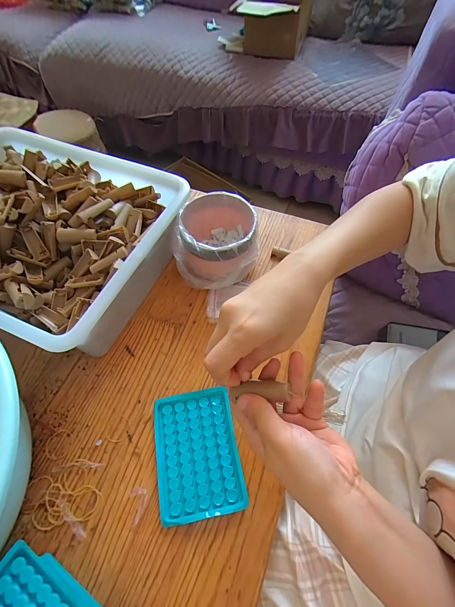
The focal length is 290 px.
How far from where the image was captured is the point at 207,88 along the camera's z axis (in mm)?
1012

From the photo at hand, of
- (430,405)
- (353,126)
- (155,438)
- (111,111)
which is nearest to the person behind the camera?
(430,405)

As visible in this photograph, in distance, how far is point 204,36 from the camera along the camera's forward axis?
1.104 meters

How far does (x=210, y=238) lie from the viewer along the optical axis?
50.6 centimetres

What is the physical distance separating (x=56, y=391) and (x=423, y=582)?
0.405 meters

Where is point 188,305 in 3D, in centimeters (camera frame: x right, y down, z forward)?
(-6.0, 0.3, 44.4)

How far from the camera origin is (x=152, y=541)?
0.301 metres

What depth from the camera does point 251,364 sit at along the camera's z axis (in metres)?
0.245

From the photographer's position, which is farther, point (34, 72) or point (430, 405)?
point (34, 72)

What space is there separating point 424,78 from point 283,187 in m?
0.842

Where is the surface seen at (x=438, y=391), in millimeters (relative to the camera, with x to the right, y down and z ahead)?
(182, 76, 248)

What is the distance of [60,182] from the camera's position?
0.413 meters

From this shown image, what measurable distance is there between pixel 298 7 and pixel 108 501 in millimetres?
1246

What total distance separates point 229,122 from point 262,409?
1.099m

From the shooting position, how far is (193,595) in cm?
28.2

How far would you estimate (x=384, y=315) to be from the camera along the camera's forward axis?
52.8 centimetres

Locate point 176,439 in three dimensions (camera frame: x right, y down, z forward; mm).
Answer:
(-61, 164, 346)

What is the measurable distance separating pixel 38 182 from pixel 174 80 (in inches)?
35.94

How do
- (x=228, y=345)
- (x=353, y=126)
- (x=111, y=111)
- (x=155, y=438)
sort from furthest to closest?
(x=111, y=111) > (x=353, y=126) > (x=155, y=438) > (x=228, y=345)

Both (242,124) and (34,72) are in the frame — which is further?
(34,72)

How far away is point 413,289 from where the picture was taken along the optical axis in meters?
0.496

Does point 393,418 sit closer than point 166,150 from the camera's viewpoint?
Yes
